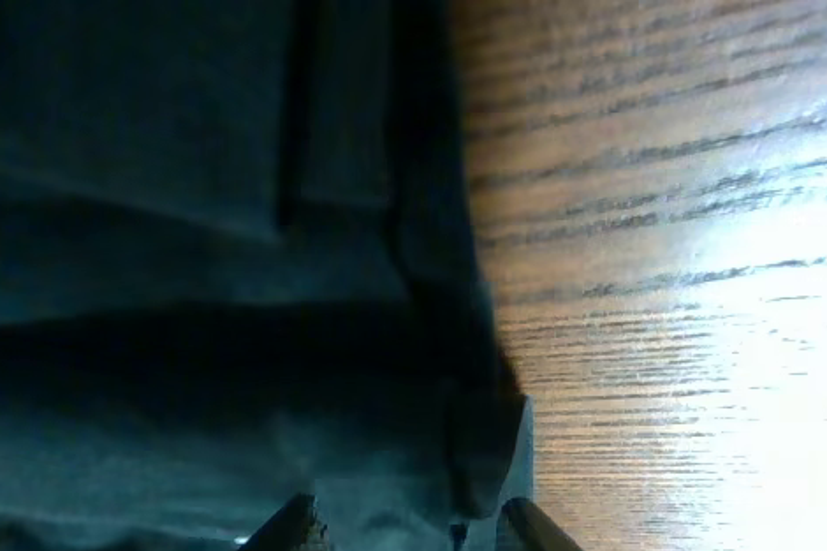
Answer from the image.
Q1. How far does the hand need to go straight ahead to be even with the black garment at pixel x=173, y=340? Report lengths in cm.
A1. 1.6 centimeters

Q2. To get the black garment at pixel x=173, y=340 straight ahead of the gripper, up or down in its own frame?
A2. Up

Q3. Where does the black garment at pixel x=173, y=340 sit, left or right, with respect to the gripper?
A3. Left

